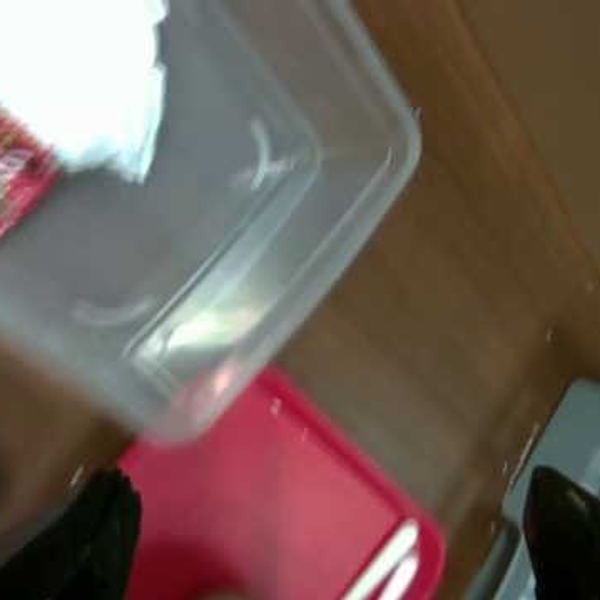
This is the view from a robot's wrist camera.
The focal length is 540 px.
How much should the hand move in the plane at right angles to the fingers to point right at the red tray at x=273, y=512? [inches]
left by 1.6 inches, down by 8.5 inches
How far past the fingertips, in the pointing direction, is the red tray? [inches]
7.7 inches
